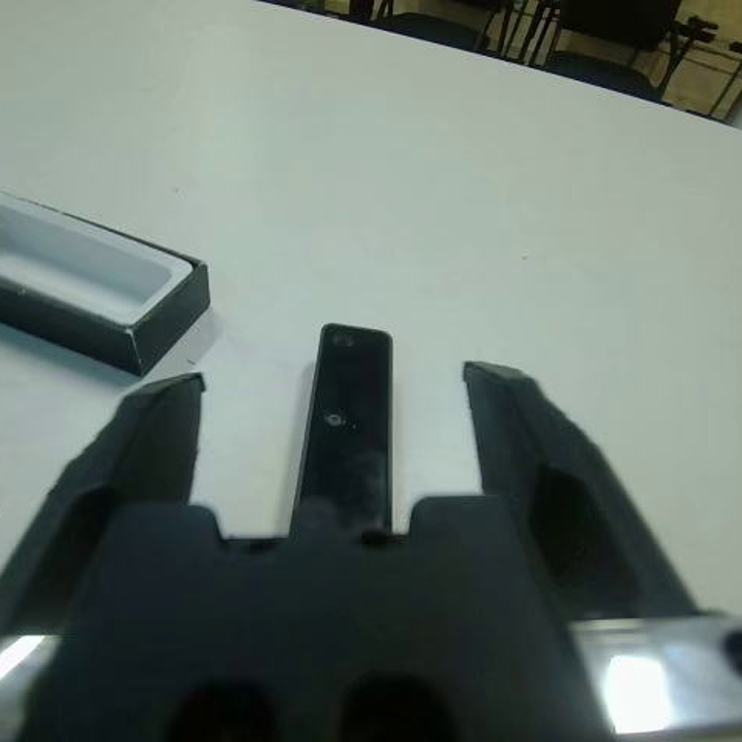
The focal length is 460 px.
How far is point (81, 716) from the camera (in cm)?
4.2
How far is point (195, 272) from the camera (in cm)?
17.9
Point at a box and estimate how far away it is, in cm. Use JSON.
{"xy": [118, 292], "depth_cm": 18.9}
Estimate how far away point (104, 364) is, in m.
0.171
